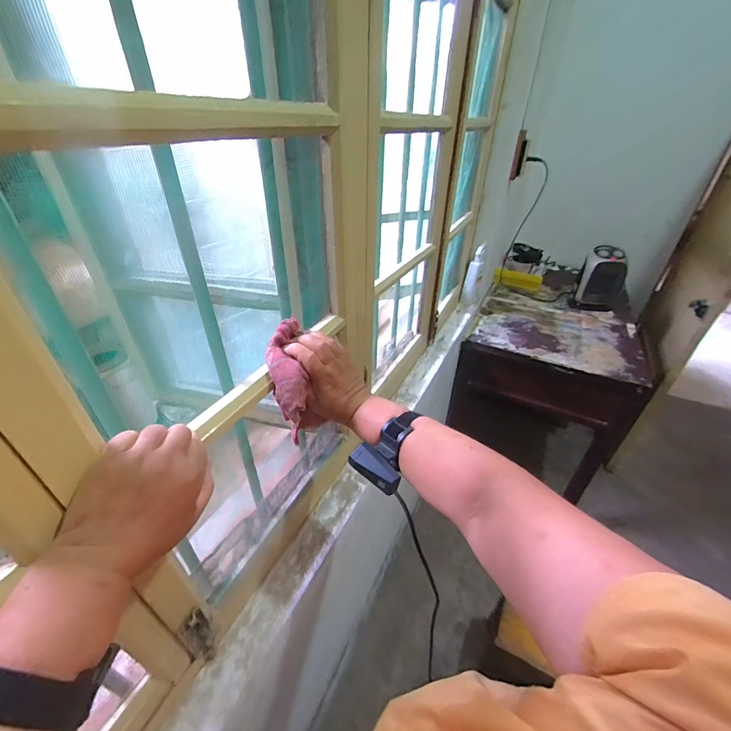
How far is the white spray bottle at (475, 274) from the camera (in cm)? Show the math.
Edge pixels: (483, 243), (465, 304)
True size: about 27.4 cm
Size in pixels = sqrt((483 - 465)^2 + (304 - 243)^2) = 64 px
Focal length: about 350 px
Distance from the camera = focal length * true size / size in pixels = 350 * 27.4 / 64 = 149.8 cm
